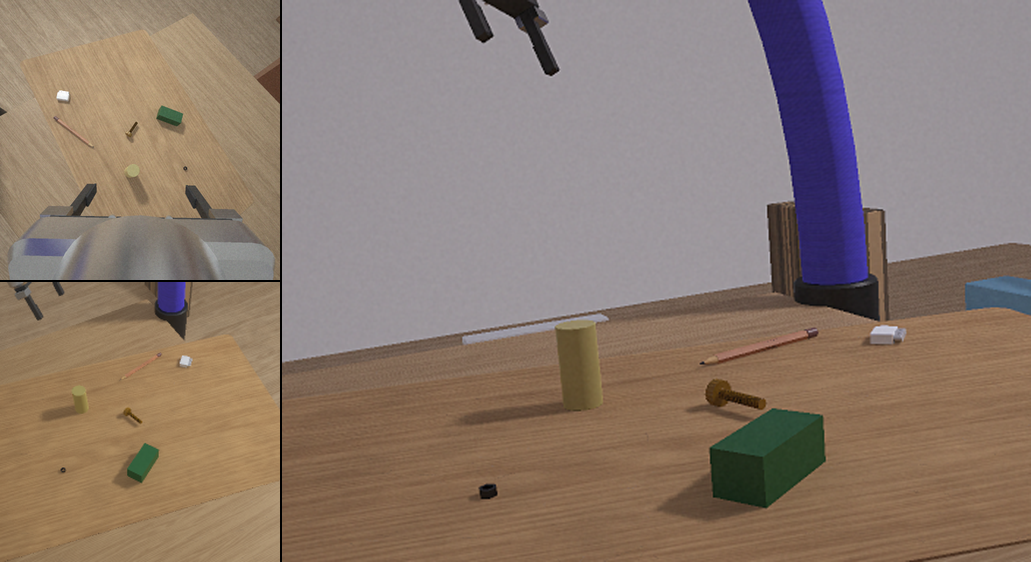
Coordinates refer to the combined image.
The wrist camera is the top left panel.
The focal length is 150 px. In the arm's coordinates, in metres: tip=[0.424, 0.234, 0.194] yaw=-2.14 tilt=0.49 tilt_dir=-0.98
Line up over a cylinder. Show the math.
Cylinder: at (132, 171)
Where the gripper would land: (120, 184)
Gap right in the picture ≈ 0.021 m
Gap up in the picture ≈ 0.030 m
Picture right, in the arm's axes = (cos(yaw), sin(yaw)) = (cos(-2.14), sin(-2.14)) = (-0.539, -0.842)
Picture up, in the arm's axes = (-sin(yaw), cos(yaw)) = (0.842, -0.539)
Move = gap right * picture right + gap up * picture up = 0.021 * (-0.539, -0.842) + 0.030 * (0.842, -0.539) = (0.014, -0.034) m
Goal = tip + move = (0.424, 0.234) + (0.014, -0.034) = (0.438, 0.200) m
Distance to move = sqrt(0.014^2 + (-0.034)^2) = 0.037 m
Lined up already (within 0.02 m)? 0.037 >= 0.02, so no
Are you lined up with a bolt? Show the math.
Bolt: at (129, 132)
Where the gripper would land: (120, 184)
Gap right in the picture ≈ 0.017 m
Gap up in the picture ≈ 0.137 m
Picture right, in the arm's axes = (cos(yaw), sin(yaw)) = (cos(-2.14), sin(-2.14)) = (-0.539, -0.842)
Picture up, in the arm's axes = (-sin(yaw), cos(yaw)) = (0.842, -0.539)
Move = gap right * picture right + gap up * picture up = 0.017 * (-0.539, -0.842) + 0.137 * (0.842, -0.539) = (0.106, -0.088) m
Goal = tip + move = (0.424, 0.234) + (0.106, -0.088) = (0.530, 0.146) m
Distance to move = sqrt(0.106^2 + (-0.088)^2) = 0.138 m
Lined up (within 0.02 m)? 0.138 >= 0.02, so no
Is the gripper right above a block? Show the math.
Block: at (169, 116)
Where the gripper would land: (120, 184)
Gap right in the picture ≈ 0.132 m
Gap up in the picture ≈ 0.194 m
Picture right, in the arm's axes = (cos(yaw), sin(yaw)) = (cos(-2.14), sin(-2.14)) = (-0.539, -0.842)
Picture up, in the arm's axes = (-sin(yaw), cos(yaw)) = (0.842, -0.539)
Move = gap right * picture right + gap up * picture up = 0.132 * (-0.539, -0.842) + 0.194 * (0.842, -0.539) = (0.092, -0.216) m
Goal = tip + move = (0.424, 0.234) + (0.092, -0.216) = (0.516, 0.018) m
Distance to move = sqrt(0.092^2 + (-0.216)^2) = 0.235 m
Lined up (within 0.02 m)? 0.235 >= 0.02, so no
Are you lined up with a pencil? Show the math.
Pencil: at (72, 131)
Where the gripper would land: (120, 184)
Gap right in the picture ≈ -0.131 m
Gap up in the picture ≈ 0.132 m
Picture right, in the arm's axes = (cos(yaw), sin(yaw)) = (cos(-2.14), sin(-2.14)) = (-0.539, -0.842)
Picture up, in the arm's axes = (-sin(yaw), cos(yaw)) = (0.842, -0.539)
Move = gap right * picture right + gap up * picture up = -0.131 * (-0.539, -0.842) + 0.132 * (0.842, -0.539) = (0.182, 0.039) m
Goal = tip + move = (0.424, 0.234) + (0.182, 0.039) = (0.606, 0.273) m
Distance to move = sqrt(0.182^2 + 0.039^2) = 0.186 m
Lined up (within 0.02 m)? 0.186 >= 0.02, so no
